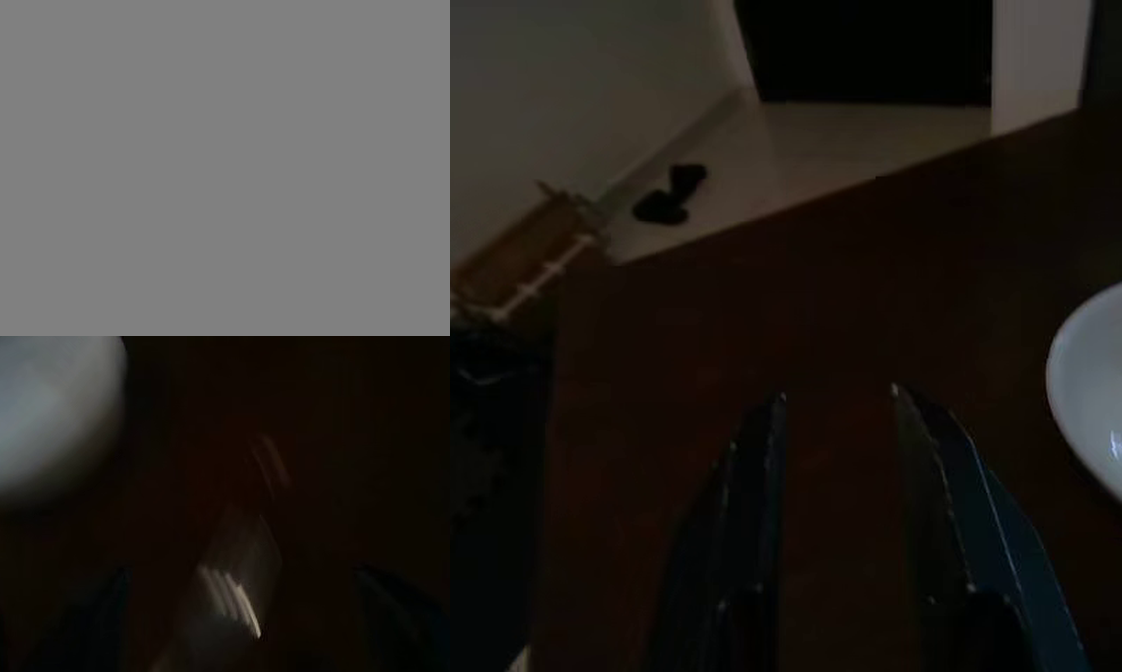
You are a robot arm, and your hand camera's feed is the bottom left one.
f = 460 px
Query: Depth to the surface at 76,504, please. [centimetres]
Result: 24.1 centimetres.
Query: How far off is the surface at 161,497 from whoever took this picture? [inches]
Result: 9.0 inches.
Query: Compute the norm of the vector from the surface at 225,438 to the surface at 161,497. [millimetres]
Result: 46 millimetres.
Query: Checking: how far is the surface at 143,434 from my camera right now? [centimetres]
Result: 25.9 centimetres.
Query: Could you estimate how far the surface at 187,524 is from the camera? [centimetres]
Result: 21.5 centimetres.
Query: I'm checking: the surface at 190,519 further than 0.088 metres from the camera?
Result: Yes.
